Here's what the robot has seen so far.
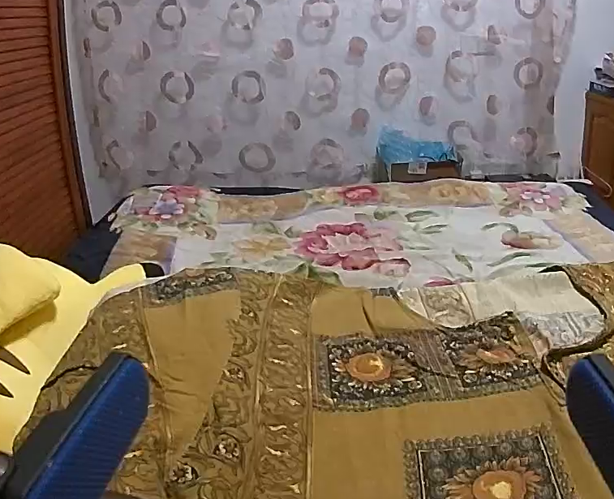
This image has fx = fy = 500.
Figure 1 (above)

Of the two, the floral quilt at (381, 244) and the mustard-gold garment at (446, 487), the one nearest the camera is the mustard-gold garment.
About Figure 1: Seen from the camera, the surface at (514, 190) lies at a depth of 1.45 m.
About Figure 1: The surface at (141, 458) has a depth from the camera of 0.26 m.
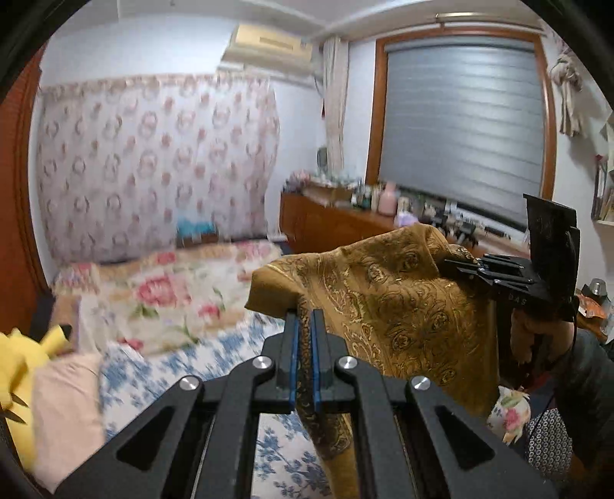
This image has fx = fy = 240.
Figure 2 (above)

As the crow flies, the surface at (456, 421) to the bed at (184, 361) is 0.42 m.
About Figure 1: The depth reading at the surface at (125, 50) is 1.96 m.
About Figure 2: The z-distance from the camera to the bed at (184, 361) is 0.35 m.
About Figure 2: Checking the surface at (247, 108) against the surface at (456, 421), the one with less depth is the surface at (456, 421).
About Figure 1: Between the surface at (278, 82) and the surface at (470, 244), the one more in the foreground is the surface at (470, 244).
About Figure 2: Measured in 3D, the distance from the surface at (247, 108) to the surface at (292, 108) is 0.47 m.
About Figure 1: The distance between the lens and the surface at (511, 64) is 1.95 m.
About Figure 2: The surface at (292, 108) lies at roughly 1.97 m from the camera.
